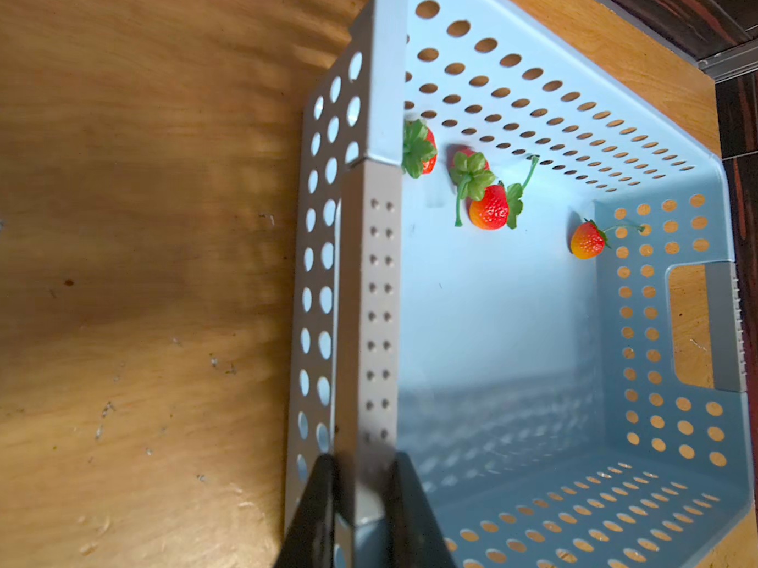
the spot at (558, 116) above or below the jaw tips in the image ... Above.
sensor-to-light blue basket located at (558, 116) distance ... 19.3cm.
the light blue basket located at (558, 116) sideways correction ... 11.0cm to the right.
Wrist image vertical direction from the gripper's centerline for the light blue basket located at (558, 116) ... Up.
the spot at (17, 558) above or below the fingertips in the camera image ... Below.
